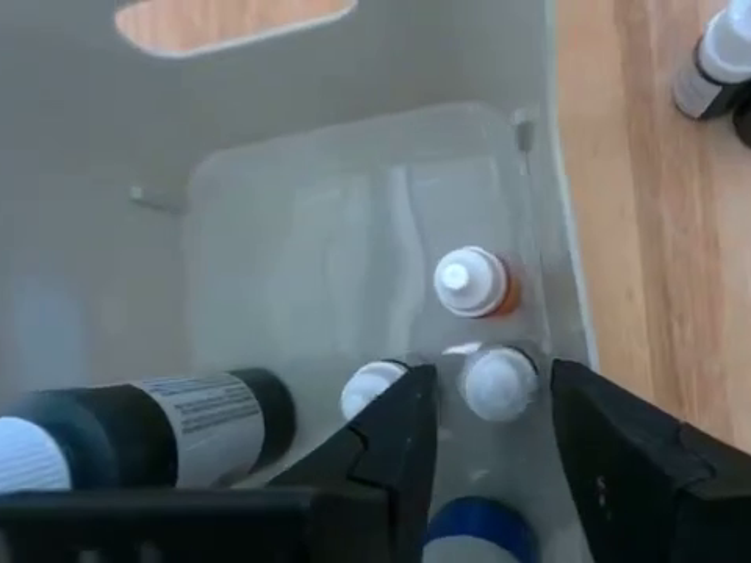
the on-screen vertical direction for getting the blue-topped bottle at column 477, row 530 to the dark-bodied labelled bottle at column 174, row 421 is up
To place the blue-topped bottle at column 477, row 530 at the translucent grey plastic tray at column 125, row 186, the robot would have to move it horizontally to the left in the image.
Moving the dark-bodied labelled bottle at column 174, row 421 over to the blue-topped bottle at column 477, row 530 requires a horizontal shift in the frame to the right.
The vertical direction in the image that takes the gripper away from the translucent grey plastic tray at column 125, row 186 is down.
